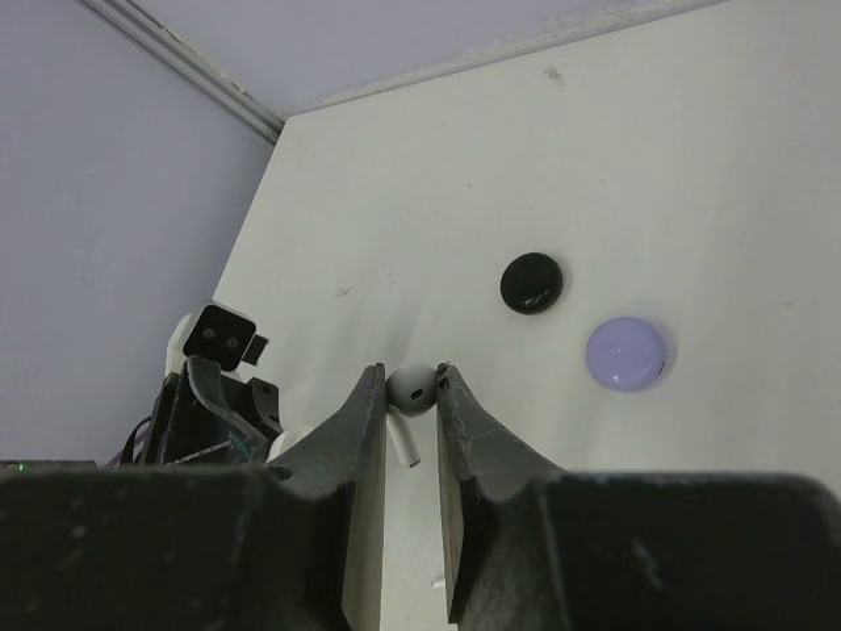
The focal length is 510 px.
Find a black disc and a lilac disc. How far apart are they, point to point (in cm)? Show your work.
Black disc: pixel (532, 279), depth ≈ 38.5 cm
Lilac disc: pixel (626, 349), depth ≈ 31.9 cm
Difference across the image ≈ 6.5 cm
Depth difference = 38.5 - 31.9 = 6.6 cm
Distance = sqrt(difference across the image^2 + depth difference^2) = sqrt(6.5^2 + 6.6^2) = 9.3 cm
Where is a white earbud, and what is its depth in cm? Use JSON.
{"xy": [410, 387], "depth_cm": 13.5}
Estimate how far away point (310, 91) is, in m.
0.70
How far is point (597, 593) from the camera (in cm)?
3.0
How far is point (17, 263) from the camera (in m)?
0.59
